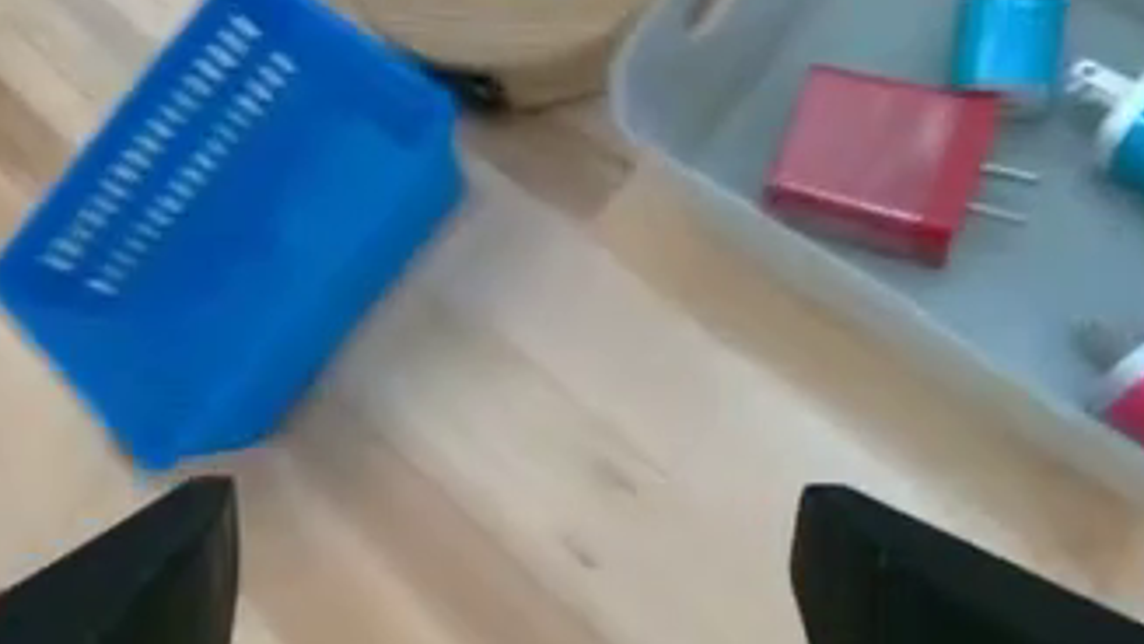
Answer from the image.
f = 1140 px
Do you know how wide the red charger block near (883, 152) is? Answer in a sentence. It measures about 2.1 inches.
Give me the depth of the red charger block near (883, 152). Tell me briefly. Somewhere near 13.0 inches.
